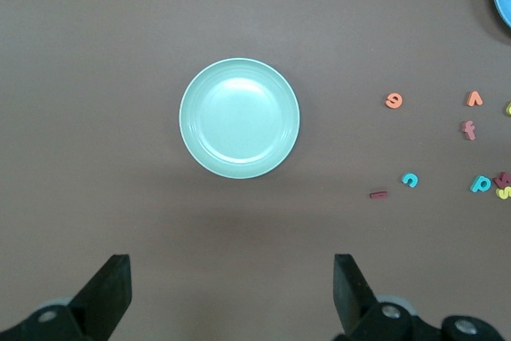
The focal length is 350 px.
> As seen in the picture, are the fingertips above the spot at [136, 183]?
No
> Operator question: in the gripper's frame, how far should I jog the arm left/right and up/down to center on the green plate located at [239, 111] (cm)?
Left 1.7 centimeters and up 5.8 centimeters
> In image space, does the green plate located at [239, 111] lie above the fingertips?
Yes
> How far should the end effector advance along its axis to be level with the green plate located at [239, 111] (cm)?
About 42.2 centimeters
